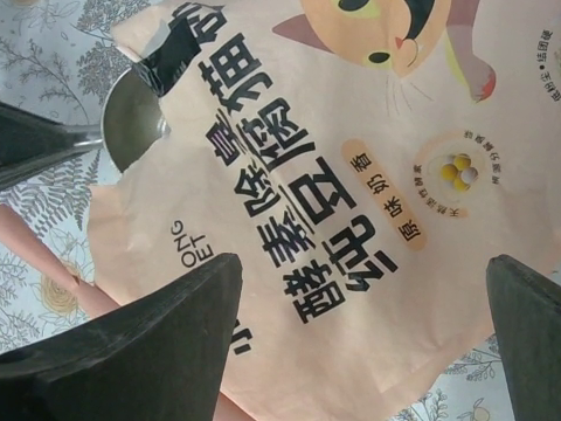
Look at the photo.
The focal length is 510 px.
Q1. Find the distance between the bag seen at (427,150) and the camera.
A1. The depth is 20.0 centimeters.

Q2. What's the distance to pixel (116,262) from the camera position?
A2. Looks like 23.2 centimeters.

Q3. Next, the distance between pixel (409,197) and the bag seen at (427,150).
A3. Close to 2.0 centimeters.

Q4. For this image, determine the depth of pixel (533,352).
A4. Maybe 10.1 centimeters.

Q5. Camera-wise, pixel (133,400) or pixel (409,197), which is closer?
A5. Pretty sure it's pixel (133,400).

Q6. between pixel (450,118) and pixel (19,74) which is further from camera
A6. Pixel (19,74) lies farther out.

